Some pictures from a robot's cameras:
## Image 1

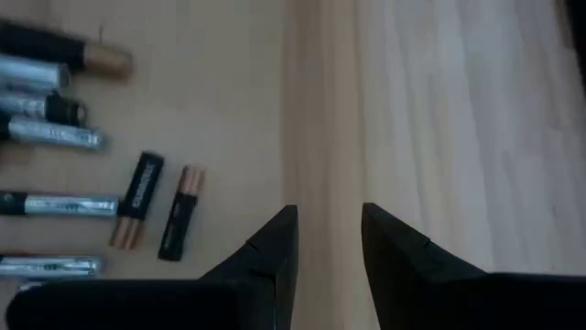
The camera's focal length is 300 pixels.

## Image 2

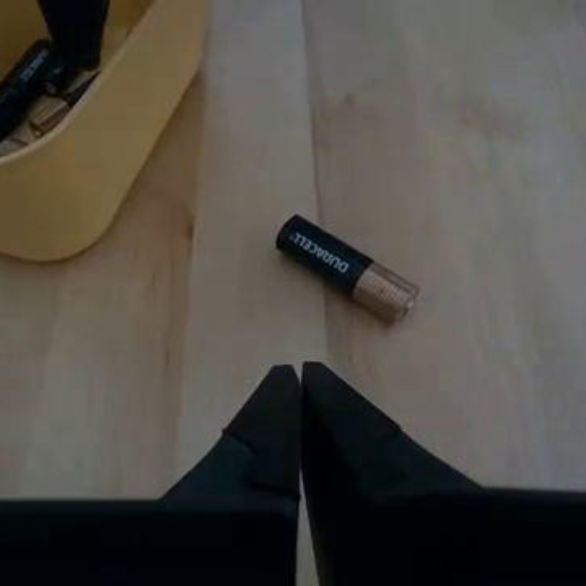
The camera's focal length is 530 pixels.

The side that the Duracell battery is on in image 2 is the right.
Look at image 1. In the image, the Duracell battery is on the left.
